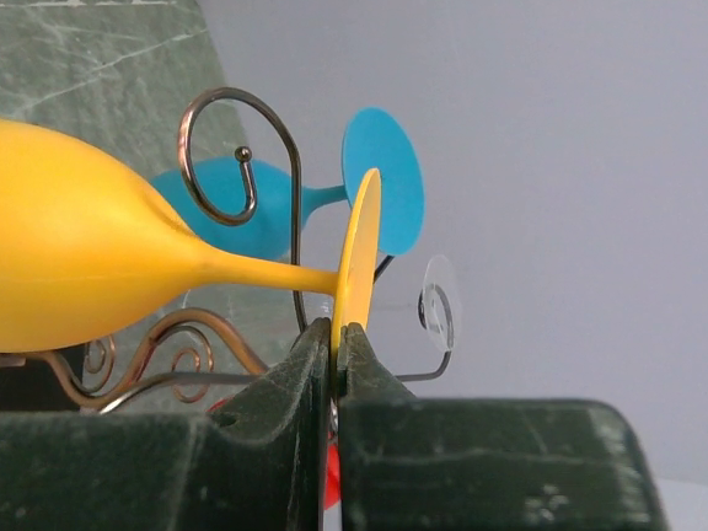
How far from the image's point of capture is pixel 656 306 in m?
0.487

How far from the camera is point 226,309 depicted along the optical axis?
0.594m

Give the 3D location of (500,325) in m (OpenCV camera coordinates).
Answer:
(0.177, 0.072, 0.581)

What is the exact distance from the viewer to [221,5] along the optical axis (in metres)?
0.574

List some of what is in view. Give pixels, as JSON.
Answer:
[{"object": "yellow glass", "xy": [65, 274]}]

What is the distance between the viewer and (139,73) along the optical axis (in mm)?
511

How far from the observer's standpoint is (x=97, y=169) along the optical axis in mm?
153

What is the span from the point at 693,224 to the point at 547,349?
0.667ft

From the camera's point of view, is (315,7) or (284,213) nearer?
(284,213)

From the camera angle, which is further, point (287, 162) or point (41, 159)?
point (287, 162)

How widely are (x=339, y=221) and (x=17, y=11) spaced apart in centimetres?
38.4

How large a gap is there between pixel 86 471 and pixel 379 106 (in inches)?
21.40

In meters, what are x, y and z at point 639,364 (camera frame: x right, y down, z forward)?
(0.311, 0.108, 0.518)

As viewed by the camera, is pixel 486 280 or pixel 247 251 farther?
pixel 486 280

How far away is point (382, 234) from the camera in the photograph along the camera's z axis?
0.238 m

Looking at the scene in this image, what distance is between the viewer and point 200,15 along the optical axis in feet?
1.930

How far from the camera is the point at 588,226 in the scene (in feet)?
1.598

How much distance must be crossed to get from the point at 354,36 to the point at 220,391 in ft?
1.389
